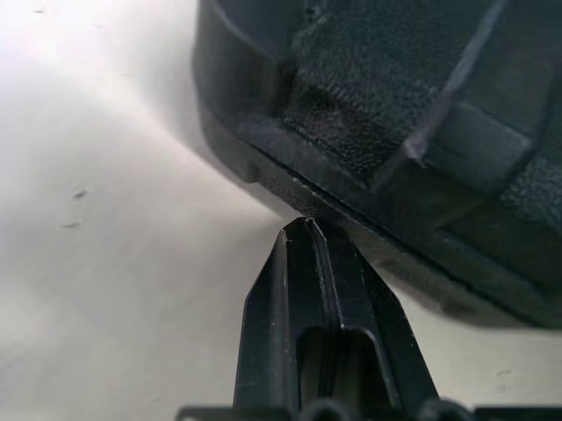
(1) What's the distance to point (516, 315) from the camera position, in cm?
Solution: 7.9 centimetres.
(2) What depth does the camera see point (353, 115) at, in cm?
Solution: 6.3 centimetres.
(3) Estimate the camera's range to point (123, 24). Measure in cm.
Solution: 10.1 centimetres.
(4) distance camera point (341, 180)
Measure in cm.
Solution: 7.3 centimetres.
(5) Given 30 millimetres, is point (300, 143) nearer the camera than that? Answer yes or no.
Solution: No.
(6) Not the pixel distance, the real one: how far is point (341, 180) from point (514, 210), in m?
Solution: 0.032 metres.
